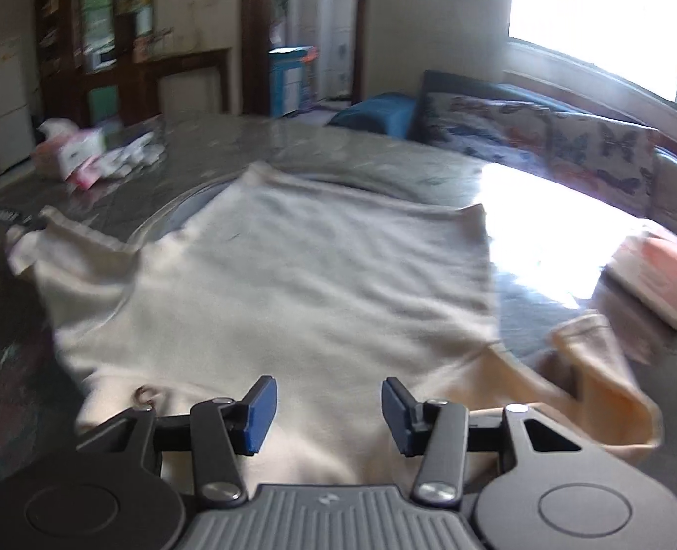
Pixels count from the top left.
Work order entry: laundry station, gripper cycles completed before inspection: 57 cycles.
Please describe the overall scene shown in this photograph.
A light beige garment is spread out on a dark, glossy table in what appears to be a living area, with the two jaws of a gripper visible in the foreground. Behind the table are a blue sofa with patterned cushions, a bright window and an open doorway. Some pink and white items also rest on the table.
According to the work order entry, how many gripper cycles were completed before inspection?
The entry records 57 cycles completed before inspection.
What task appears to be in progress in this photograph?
The gripper appears to be handling a garment laid out on a table, possibly in order to fold it.
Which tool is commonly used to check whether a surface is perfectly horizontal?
A spirit level.
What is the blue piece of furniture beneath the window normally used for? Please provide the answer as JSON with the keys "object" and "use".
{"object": "sofa", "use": "sitting and resting"}
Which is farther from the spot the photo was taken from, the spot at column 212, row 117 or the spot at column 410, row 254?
spot at column 212, row 117
